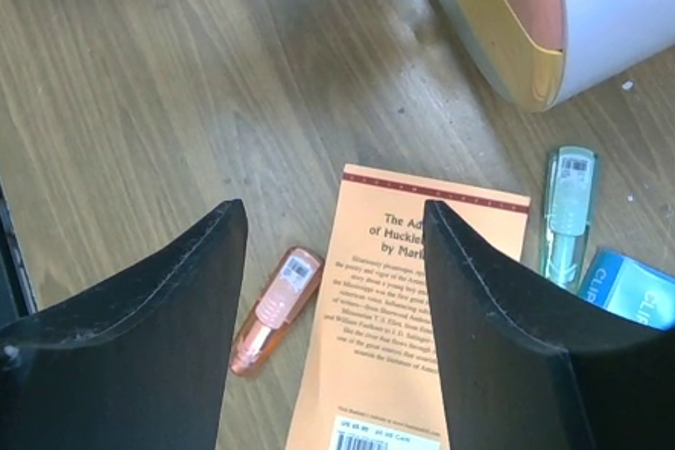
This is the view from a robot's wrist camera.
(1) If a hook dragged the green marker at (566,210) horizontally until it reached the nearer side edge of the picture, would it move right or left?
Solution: right
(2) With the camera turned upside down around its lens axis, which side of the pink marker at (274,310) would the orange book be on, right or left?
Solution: left
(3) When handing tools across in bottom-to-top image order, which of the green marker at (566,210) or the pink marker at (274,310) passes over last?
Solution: the green marker
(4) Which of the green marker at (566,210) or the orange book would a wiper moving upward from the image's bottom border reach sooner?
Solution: the orange book
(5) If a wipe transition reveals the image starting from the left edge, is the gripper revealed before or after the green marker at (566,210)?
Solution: before
